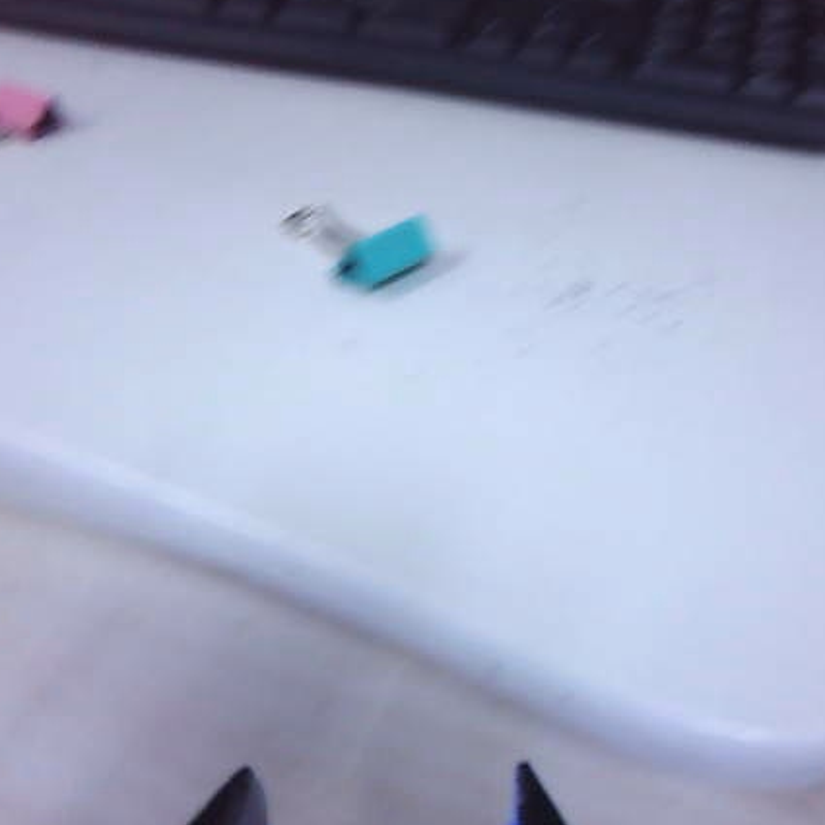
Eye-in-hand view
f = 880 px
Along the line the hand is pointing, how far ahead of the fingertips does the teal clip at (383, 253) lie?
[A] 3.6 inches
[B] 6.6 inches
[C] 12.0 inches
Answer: [B]
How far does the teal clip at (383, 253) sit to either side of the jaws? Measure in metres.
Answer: left 0.020 metres
